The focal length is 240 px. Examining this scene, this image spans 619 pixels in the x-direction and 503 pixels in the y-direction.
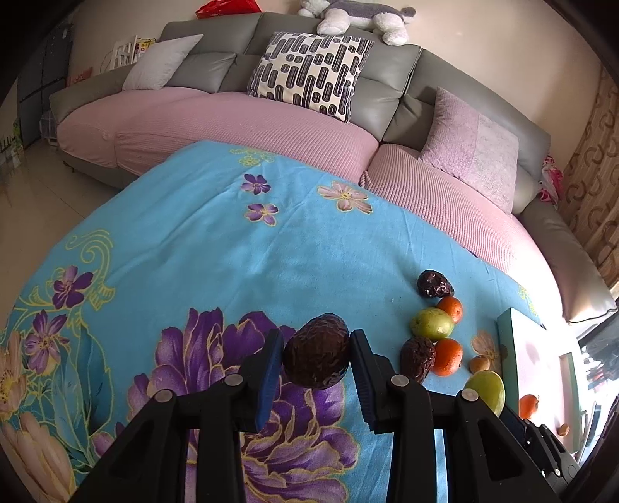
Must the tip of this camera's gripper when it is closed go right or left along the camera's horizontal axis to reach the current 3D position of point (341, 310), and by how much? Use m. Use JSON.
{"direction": "right", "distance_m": 0.027}

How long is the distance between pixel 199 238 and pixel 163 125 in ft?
1.70

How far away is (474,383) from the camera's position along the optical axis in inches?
5.76

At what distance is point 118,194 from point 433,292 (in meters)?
0.43

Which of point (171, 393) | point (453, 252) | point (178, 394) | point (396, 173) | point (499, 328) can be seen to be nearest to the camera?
point (171, 393)

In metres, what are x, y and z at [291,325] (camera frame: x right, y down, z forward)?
(-0.019, 0.045, 0.200)

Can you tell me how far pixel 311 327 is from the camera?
11.3cm

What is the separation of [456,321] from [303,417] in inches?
7.97

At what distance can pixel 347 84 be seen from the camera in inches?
24.77

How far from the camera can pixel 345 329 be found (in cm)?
12.1

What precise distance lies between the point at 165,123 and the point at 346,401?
0.73 metres

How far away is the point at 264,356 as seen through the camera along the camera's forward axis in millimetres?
92

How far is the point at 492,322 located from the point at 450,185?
1.450 ft

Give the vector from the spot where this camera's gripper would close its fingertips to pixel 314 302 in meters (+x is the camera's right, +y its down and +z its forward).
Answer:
(0.001, -0.007, 0.092)

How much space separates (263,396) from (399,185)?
50.7cm

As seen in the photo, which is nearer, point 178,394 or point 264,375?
point 264,375

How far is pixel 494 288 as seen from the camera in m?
0.33

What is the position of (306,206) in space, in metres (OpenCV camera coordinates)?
(-0.010, -0.088, 0.309)

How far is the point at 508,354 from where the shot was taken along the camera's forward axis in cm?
22.3

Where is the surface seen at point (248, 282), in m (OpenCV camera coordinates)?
(-0.060, 0.009, 0.214)

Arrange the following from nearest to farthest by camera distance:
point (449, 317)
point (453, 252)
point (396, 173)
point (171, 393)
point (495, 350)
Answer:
point (171, 393), point (449, 317), point (495, 350), point (453, 252), point (396, 173)

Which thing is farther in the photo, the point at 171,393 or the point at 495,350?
the point at 495,350

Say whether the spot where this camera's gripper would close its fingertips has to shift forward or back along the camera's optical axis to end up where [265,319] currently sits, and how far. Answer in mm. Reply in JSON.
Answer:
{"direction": "forward", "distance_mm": 66}

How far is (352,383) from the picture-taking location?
180 millimetres

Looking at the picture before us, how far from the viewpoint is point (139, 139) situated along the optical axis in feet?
1.50

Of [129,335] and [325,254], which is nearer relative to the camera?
[129,335]

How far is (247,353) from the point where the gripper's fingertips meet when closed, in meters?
0.07
